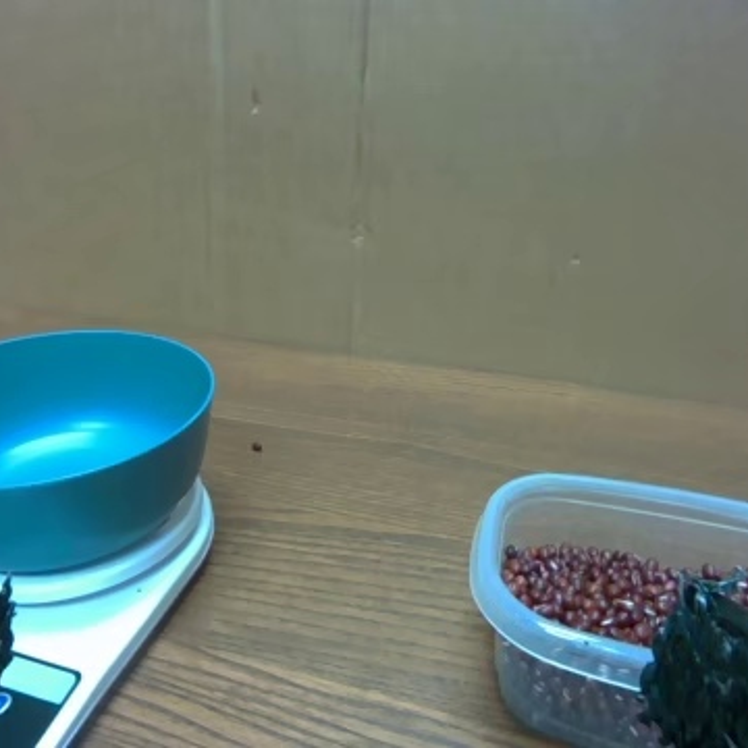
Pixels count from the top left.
A puck slides from the white scale at x=90, y=611 horizontally toward the right border of the image. Will it go over the image's central vertical line?
Answer: yes
Placing a thin print of this photo face up on a lightbox and looking down, which side would the blue bowl at x=30, y=443 appear on: left or right?
Answer: left
